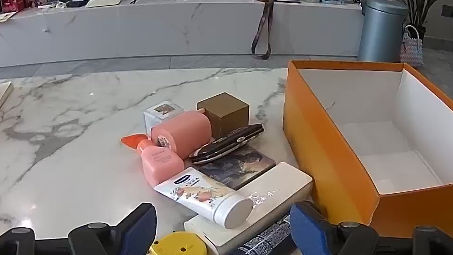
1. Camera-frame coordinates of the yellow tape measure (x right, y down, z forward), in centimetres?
(-4.5, 12.7, 34.4)
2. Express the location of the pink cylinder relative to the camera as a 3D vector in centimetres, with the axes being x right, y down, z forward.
(-5.6, 0.1, 47.8)
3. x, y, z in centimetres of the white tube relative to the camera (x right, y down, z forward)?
(-1.9, 6.9, 37.1)
